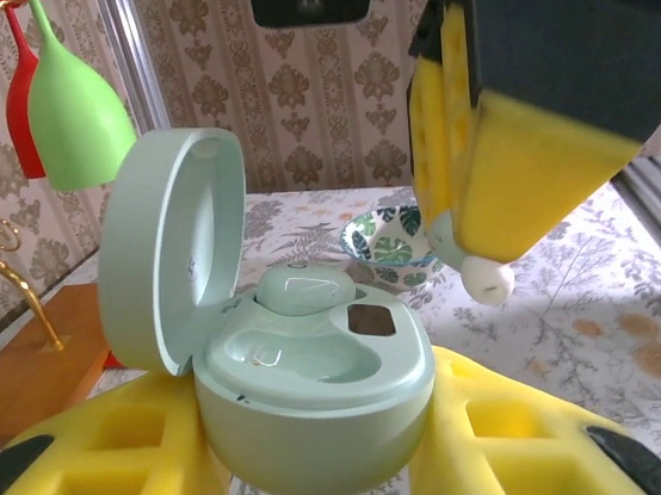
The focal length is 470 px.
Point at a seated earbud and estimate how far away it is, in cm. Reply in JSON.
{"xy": [303, 286], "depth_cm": 9.2}
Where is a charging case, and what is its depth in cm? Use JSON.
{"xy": [306, 388], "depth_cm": 6.2}
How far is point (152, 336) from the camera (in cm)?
6.3
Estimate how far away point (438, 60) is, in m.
0.143
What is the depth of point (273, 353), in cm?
7.3
